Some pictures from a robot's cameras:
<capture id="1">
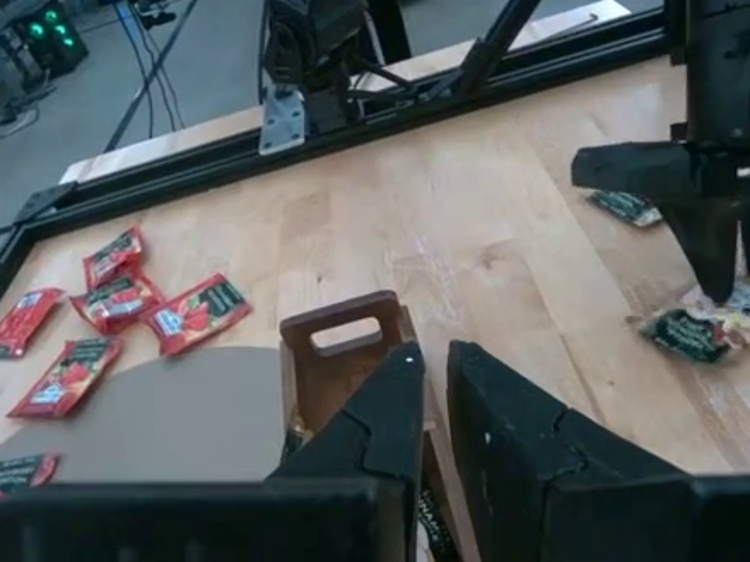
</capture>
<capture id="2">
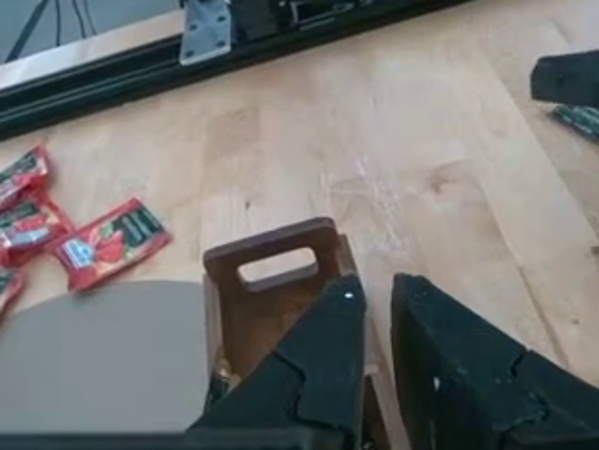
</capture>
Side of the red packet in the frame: left.
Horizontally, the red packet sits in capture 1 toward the left.
